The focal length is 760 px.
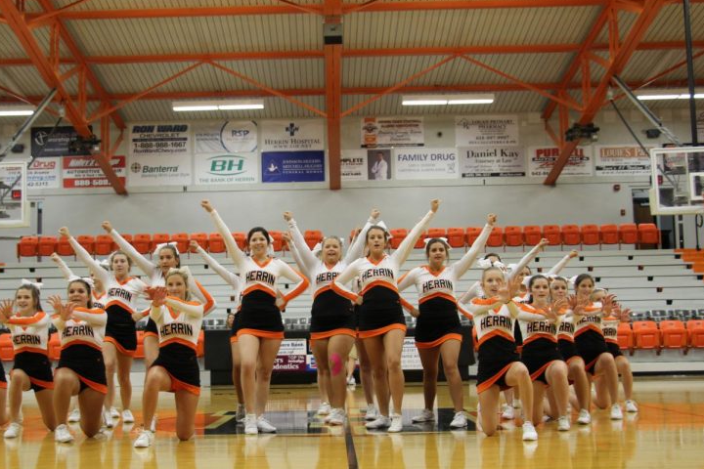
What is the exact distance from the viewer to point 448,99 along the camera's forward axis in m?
20.7

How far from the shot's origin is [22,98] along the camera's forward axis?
64.5 feet

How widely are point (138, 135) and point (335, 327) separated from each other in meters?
17.2

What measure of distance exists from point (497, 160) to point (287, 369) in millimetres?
11757

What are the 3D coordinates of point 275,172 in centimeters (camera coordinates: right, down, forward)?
(-228, -184, 2245)

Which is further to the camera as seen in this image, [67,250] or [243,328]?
[67,250]

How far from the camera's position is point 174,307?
6.36 m

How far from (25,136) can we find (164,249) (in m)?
17.0

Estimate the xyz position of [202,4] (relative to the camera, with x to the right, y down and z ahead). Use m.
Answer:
(-3.39, -5.24, 17.22)

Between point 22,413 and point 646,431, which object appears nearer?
point 646,431

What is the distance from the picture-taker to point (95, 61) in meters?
19.3

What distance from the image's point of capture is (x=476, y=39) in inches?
757

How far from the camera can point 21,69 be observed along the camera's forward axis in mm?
19619

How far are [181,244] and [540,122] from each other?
1111 cm

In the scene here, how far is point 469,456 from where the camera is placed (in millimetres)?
5336

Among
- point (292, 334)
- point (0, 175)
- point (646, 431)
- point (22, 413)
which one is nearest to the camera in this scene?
point (646, 431)

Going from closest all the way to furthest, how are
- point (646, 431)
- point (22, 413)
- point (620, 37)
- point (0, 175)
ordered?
point (646, 431) → point (22, 413) → point (0, 175) → point (620, 37)

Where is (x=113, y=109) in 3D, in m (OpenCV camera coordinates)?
(-6.32, -3.31, 19.97)

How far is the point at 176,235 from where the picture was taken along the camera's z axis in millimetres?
20962

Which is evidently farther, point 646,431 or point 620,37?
point 620,37

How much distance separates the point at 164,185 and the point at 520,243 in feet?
34.1

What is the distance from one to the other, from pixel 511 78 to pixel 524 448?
15.0 meters

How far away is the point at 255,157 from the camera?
73.8 ft
